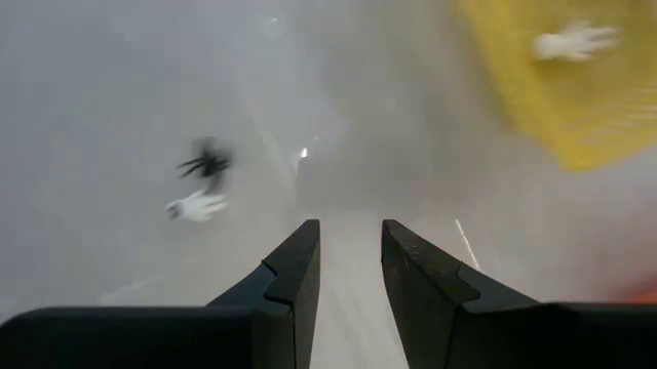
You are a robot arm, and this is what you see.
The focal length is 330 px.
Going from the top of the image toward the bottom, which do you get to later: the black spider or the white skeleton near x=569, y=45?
the black spider
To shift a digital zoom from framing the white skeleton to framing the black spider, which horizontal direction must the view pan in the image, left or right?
left
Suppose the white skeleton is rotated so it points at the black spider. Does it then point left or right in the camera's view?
left
